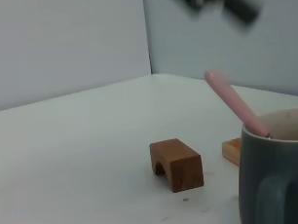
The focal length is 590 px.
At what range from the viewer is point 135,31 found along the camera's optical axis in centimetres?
103.6

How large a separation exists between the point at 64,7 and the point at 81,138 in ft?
1.04

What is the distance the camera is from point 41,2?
37.04 inches

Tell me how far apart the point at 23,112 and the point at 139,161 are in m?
0.34

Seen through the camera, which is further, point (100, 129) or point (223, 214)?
point (100, 129)

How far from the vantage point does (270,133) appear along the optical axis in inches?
16.36

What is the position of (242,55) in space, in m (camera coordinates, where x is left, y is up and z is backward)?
(-0.137, 0.082, -0.861)

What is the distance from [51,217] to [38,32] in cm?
50.0

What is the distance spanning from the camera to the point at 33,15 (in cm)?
93.8

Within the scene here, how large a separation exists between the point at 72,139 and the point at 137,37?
0.36 m

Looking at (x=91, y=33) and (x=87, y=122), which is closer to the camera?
(x=87, y=122)

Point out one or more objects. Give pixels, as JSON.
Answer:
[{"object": "pink spoon", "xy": [235, 101]}]

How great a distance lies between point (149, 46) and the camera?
3.471ft

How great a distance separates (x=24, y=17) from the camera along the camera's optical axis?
0.93m

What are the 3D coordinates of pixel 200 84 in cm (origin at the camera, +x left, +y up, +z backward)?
(-8.2, 4.4, -94.0)

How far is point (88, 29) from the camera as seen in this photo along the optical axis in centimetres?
99.1

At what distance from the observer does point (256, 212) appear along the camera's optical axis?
0.36 meters

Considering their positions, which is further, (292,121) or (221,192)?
(221,192)
